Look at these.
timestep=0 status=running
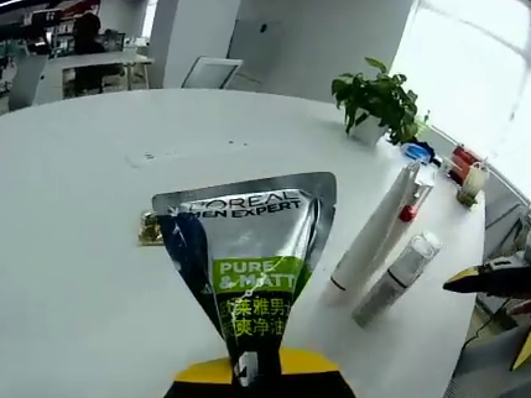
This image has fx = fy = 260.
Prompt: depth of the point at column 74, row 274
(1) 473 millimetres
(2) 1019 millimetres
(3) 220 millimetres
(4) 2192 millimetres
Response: 3

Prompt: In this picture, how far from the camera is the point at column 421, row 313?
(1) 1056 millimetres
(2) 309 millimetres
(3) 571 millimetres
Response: 2

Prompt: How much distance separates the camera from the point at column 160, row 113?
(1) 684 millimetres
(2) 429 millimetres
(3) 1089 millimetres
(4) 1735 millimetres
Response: 1

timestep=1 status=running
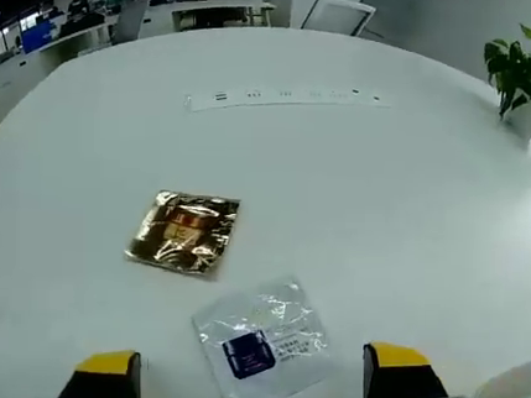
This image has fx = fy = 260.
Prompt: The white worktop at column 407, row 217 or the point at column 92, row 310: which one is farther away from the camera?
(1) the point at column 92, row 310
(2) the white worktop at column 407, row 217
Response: 2

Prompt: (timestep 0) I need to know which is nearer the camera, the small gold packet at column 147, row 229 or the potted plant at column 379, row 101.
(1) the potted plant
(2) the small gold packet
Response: 2

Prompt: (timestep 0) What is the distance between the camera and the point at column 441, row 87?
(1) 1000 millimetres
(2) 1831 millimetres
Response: 2

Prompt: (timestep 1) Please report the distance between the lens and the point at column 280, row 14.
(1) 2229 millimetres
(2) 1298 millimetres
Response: 1

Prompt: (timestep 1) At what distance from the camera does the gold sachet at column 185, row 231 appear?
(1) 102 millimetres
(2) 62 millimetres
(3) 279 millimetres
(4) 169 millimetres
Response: 4

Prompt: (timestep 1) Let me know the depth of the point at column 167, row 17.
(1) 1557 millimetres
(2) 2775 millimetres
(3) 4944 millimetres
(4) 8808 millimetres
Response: 1

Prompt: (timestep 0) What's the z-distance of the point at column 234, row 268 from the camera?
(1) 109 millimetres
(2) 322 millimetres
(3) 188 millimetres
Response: 1

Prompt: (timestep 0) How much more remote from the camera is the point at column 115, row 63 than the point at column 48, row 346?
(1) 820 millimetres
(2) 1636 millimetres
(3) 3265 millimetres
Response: 2

